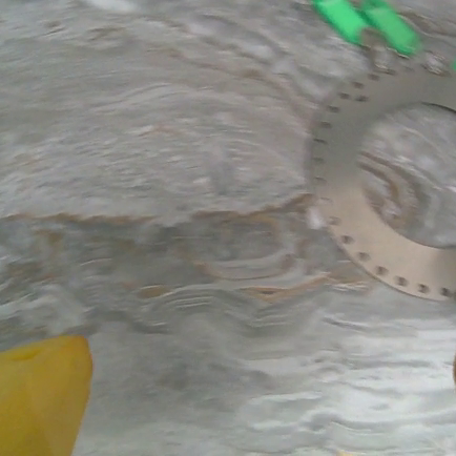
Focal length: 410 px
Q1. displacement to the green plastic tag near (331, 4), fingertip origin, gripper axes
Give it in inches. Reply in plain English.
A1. 1.5 inches right, 2.9 inches up and 8.7 inches forward to reach the green plastic tag near (331, 4).

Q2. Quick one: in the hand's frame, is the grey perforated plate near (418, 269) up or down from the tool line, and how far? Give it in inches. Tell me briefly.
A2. It's 1.9 inches down.

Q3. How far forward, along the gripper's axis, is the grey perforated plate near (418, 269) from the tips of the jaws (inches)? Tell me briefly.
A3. I'd say 4.2 inches.

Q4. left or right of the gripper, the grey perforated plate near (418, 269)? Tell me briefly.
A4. Right, I think.

